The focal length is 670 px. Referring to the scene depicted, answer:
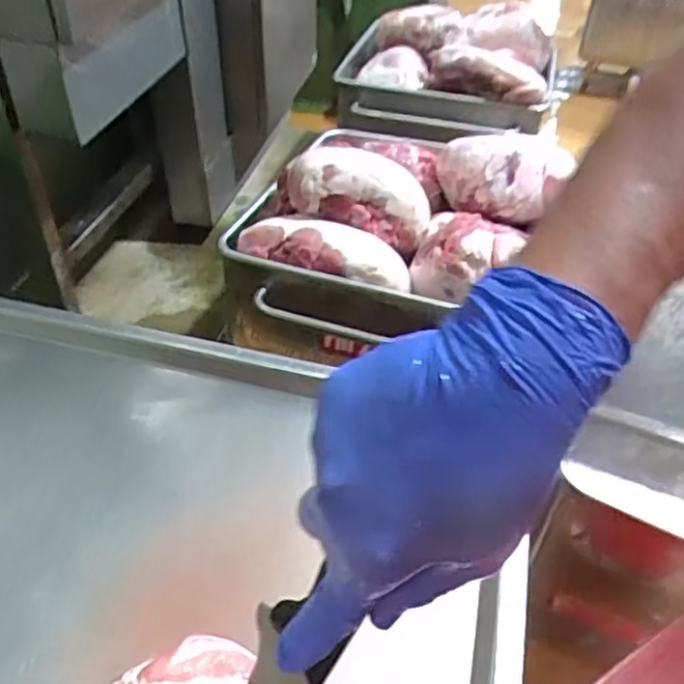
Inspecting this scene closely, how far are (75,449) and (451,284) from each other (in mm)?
709

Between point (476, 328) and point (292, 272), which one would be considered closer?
point (476, 328)

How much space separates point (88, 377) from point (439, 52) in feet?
4.839

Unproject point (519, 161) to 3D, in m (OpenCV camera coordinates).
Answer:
(0.345, -0.350, 1.301)

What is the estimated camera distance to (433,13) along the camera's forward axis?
1.868 metres

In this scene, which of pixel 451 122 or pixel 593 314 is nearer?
pixel 593 314

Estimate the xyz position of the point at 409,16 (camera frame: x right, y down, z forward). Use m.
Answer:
(0.190, -0.920, 1.893)

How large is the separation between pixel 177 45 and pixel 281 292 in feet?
2.614

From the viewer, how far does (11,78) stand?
1.237m

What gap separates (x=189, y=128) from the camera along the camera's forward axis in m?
1.883

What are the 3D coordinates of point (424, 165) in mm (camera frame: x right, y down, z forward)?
(183, -390, 1479)

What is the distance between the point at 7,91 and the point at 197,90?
0.602 meters

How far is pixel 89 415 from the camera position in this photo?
83.7 cm

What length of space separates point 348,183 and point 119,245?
108.3cm

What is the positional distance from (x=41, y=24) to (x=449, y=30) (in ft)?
3.675

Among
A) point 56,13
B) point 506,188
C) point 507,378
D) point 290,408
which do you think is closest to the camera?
point 507,378

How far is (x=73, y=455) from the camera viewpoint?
81.1 cm

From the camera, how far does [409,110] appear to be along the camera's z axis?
1.898 metres

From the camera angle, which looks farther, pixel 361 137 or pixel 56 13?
pixel 361 137

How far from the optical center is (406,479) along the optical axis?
24.1 cm

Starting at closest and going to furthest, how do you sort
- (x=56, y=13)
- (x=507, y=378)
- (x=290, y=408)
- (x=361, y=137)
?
(x=507, y=378) → (x=290, y=408) → (x=56, y=13) → (x=361, y=137)

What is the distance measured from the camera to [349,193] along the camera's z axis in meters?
1.223

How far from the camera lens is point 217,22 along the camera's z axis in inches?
66.97
